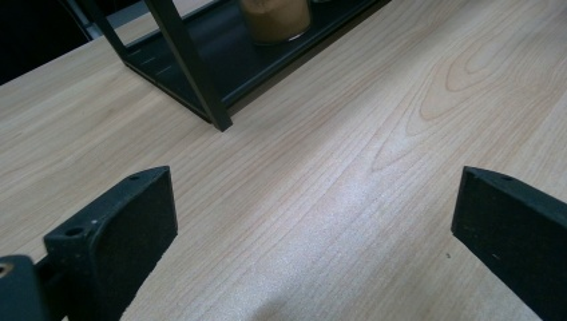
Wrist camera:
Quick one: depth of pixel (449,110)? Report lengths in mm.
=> The depth is 155 millimetres.
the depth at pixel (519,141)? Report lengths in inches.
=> It's roughly 5.2 inches from the lens.
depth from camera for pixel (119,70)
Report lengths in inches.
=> 11.5 inches, roughly.
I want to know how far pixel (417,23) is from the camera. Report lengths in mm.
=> Looks like 226 millimetres.
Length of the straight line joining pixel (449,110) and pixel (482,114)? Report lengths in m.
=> Around 0.015 metres.
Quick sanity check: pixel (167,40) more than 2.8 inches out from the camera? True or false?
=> true
